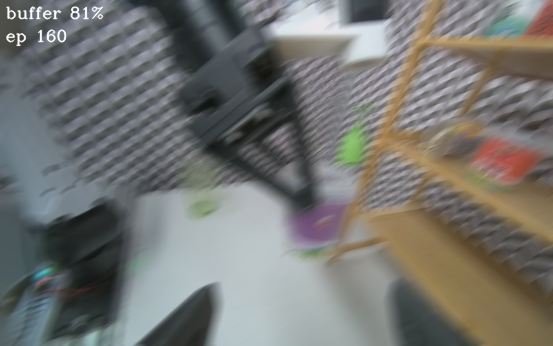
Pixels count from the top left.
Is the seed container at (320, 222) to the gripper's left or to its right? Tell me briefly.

With the gripper as reference, the seed container at (320, 222) sits to the right.

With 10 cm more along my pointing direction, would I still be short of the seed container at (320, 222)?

Nope

